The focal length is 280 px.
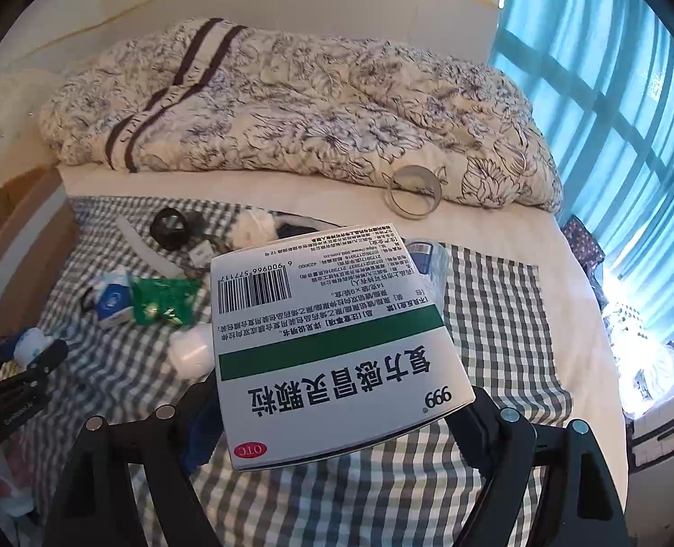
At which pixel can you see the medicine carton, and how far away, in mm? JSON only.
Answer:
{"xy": [334, 340], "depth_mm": 79}

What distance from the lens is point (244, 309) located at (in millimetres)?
84

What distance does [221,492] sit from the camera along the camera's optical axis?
0.161 meters

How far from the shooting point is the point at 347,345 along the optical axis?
0.257 ft

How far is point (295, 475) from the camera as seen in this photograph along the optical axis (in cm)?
17.6

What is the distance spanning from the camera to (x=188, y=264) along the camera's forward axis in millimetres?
314

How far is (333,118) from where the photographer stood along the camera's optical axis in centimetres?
46.7

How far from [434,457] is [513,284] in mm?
258

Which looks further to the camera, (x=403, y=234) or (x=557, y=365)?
(x=403, y=234)

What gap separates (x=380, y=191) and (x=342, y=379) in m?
0.422

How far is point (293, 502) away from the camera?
16.3 centimetres

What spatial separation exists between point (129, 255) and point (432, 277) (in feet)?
1.307

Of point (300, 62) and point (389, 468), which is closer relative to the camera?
point (389, 468)

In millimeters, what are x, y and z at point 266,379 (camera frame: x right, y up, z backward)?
(-20, -30, -72)

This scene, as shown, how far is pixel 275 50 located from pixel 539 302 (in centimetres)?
94.7

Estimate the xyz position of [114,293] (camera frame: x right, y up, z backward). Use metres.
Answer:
(-0.262, -0.021, -0.249)

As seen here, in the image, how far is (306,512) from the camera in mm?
158

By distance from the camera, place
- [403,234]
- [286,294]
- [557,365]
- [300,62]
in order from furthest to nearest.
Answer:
[300,62]
[403,234]
[557,365]
[286,294]
